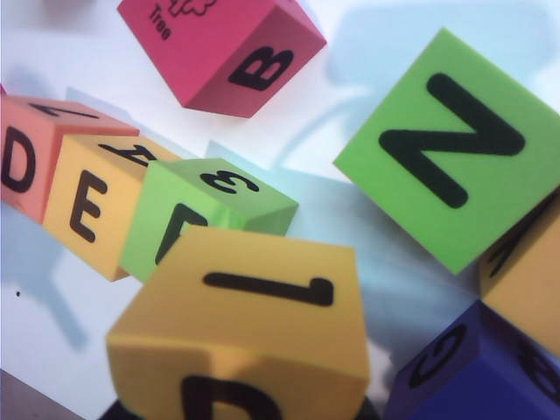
### Does the point at (473, 148) appear deeper in the image than the point at (60, 59)?
nope

### In terms of depth, which comes first from the camera: the point at (257, 194) or the point at (493, 195)?
the point at (493, 195)

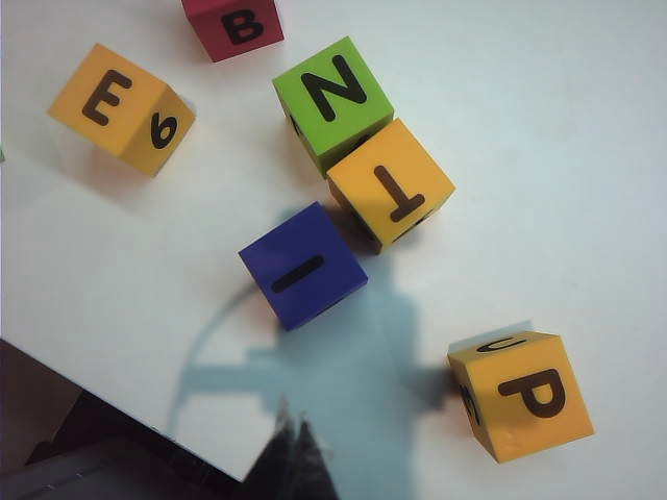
### Does the point at (537, 473) appear deeper in the image than the point at (144, 32)?
nope

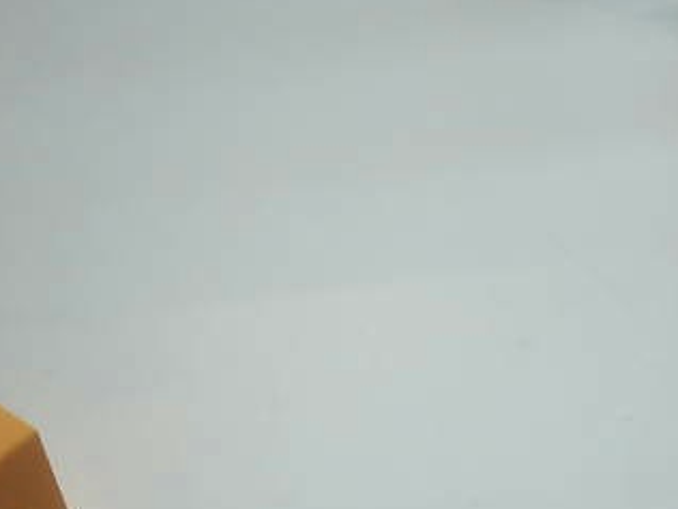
### Does the point at (290, 134) appear deeper in the image than the point at (78, 344)?
yep

